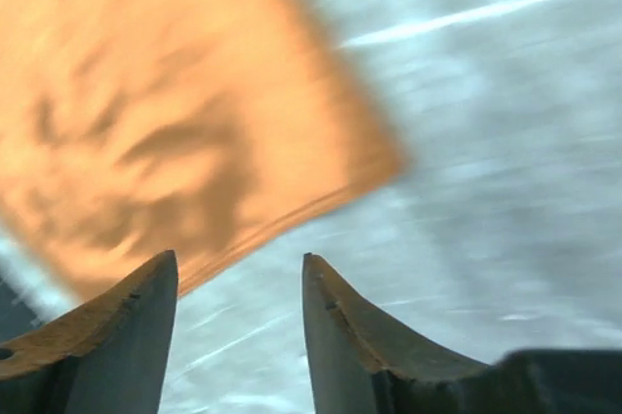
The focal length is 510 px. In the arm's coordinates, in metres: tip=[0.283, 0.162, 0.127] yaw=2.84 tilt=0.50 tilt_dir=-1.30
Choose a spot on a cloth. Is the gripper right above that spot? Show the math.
Cloth: pixel (114, 66)
Going straight down, the gripper lands at: (314, 141)
Gap right in the picture ≈ -0.106 m
Gap up in the picture ≈ 0.031 m
Picture right, in the arm's axes = (cos(yaw), sin(yaw)) = (cos(2.84), sin(2.84)) = (-0.955, 0.297)
Picture up, in the arm's axes = (-sin(yaw), cos(yaw)) = (-0.297, -0.955)
Move = gap right · picture right + gap up · picture up = -0.106 · (-0.955, 0.297) + 0.031 · (-0.297, -0.955) = (0.092, -0.061) m
Goal = tip + move = (0.283, 0.162) + (0.092, -0.061) = (0.375, 0.101) m
Distance to move = √(0.092² + (-0.061)²) = 0.110 m
Lined up (within 0.02 m)? 0.110 ≥ 0.02, so no
